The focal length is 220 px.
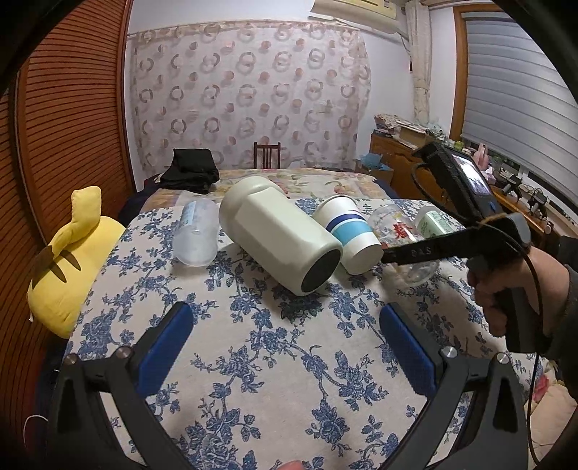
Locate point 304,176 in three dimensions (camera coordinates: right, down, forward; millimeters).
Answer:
(106, -390, 1329)

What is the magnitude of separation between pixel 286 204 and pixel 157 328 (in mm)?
179

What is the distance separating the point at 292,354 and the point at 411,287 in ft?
0.558

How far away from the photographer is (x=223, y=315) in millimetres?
203

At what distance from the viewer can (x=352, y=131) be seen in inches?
76.61

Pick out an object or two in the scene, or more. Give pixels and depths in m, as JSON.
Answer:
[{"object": "cream bottle", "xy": [278, 235], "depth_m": 0.207}]

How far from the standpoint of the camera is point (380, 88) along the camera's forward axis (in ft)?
5.667

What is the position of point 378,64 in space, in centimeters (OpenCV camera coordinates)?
(91.0, -175.9, 156.1)

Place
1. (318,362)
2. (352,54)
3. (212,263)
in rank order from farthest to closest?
(352,54) > (212,263) > (318,362)

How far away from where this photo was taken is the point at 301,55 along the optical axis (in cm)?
147.8

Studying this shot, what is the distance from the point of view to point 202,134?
1749mm

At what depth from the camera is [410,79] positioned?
162.8cm

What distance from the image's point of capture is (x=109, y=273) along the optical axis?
0.227 meters

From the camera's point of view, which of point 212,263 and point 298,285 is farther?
point 212,263

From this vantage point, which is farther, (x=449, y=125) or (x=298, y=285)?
(x=449, y=125)

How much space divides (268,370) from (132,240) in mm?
283

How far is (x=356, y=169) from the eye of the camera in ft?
6.545

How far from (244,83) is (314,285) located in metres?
2.000
